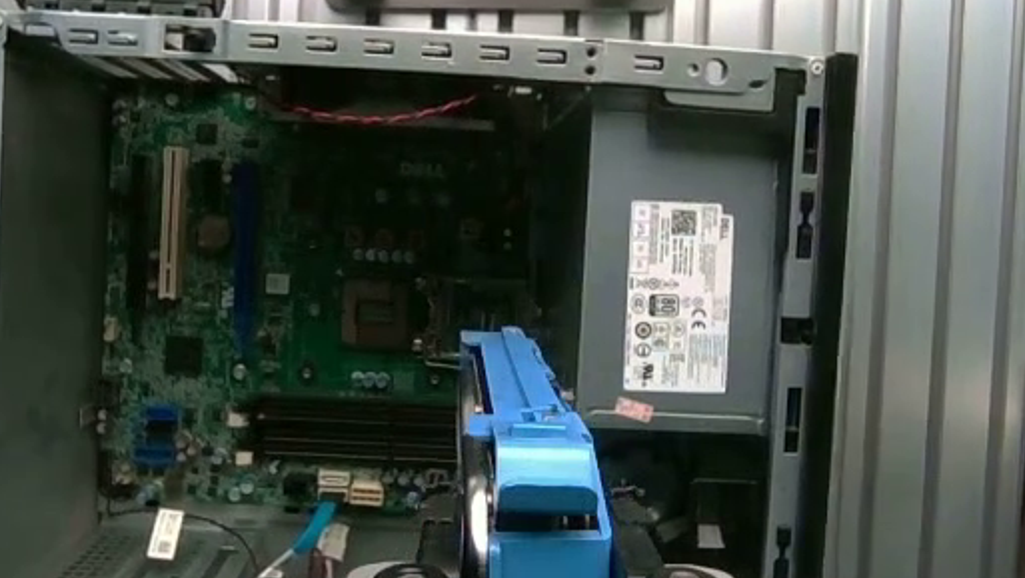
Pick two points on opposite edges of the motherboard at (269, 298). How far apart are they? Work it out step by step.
True size ≈ 24.4 cm
Opposite edges: (107, 289), (530, 314)
Apparent size = √((530 - 107)² + (314 - 289)²) = 424 px
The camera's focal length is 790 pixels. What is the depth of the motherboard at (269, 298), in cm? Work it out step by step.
Depth = focal length · true size / apparent size = 790 · 24.4 / 424 = 45.5 cm
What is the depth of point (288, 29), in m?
0.300
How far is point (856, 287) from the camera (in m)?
0.485
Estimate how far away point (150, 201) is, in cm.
45.3
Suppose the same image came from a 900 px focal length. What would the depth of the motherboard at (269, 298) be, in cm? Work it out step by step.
Depth = focal length · true size / apparent size = 900 · 24.4 / 424 = 51.8 cm
